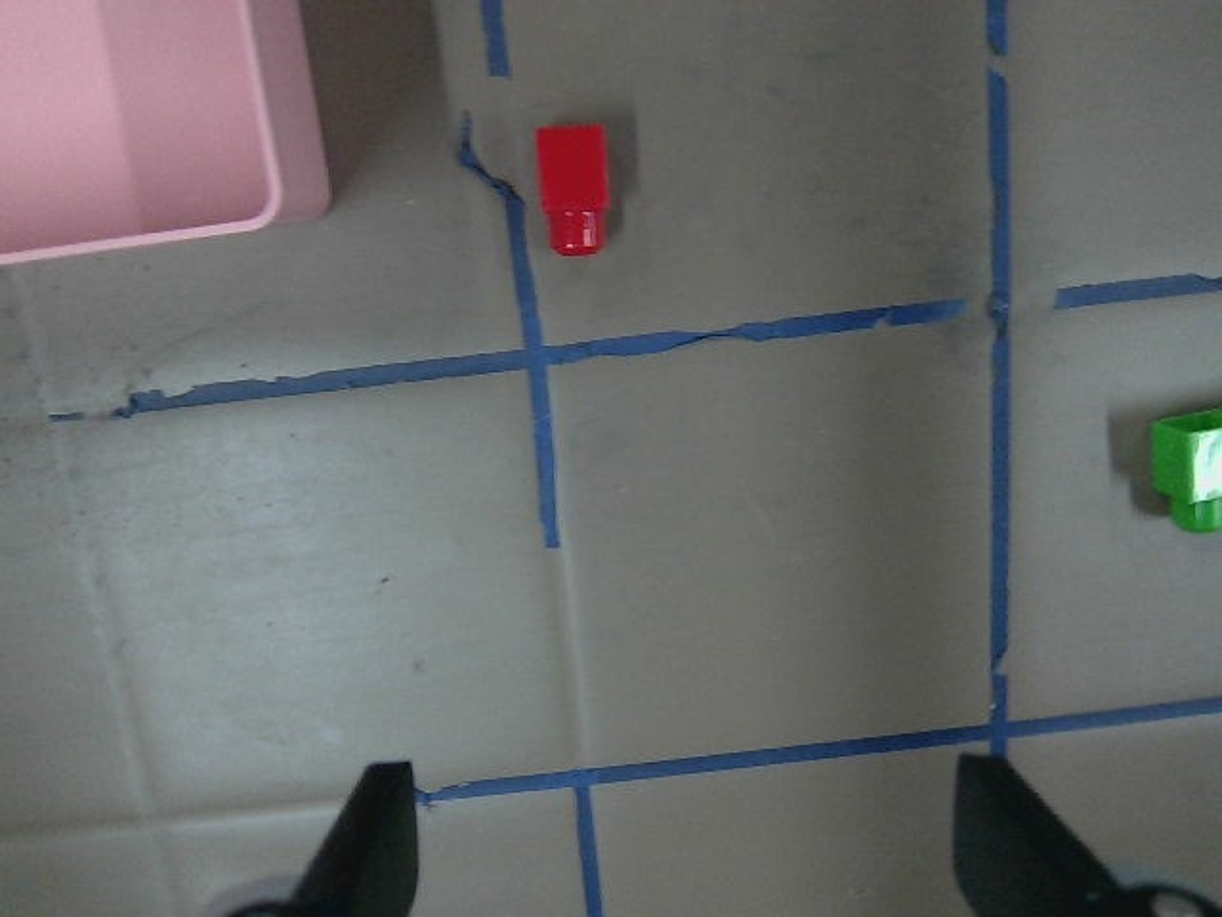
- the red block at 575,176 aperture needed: 3 centimeters
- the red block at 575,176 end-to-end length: 6 centimeters
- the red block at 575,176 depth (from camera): 41 centimeters
